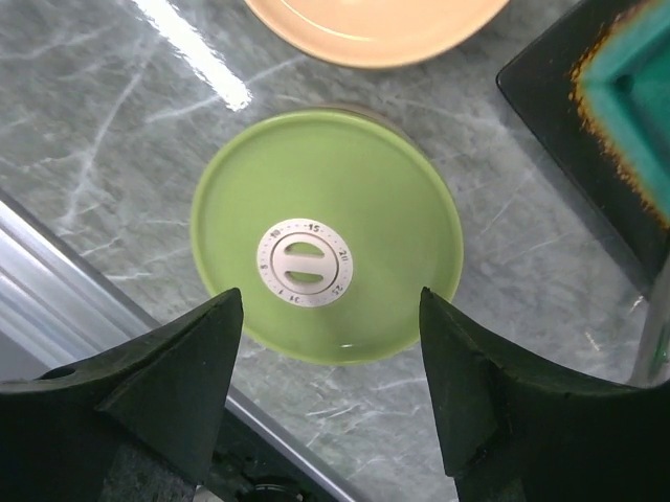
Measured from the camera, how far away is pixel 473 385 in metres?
0.084

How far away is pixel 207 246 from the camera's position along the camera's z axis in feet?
0.588

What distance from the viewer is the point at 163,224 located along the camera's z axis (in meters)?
0.255

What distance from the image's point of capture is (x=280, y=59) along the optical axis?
8.39 inches

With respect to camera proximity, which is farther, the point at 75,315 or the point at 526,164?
the point at 75,315

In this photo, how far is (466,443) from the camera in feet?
0.295

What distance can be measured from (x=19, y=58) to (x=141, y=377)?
0.239m

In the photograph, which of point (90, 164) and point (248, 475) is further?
point (248, 475)

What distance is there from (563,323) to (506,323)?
0.119 ft

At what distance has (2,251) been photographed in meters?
0.272

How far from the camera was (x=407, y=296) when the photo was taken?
0.594ft

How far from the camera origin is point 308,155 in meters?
0.159

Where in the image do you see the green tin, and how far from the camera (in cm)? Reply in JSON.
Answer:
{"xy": [326, 235], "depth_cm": 17.5}

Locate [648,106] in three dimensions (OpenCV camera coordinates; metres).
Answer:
(0.148, -0.069, 0.197)

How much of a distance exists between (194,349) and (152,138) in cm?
17.4

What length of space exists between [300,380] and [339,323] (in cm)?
12.3

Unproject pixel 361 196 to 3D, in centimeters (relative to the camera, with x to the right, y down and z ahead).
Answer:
(0.8, -2.1, 16.5)

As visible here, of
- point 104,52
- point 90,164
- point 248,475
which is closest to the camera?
point 104,52
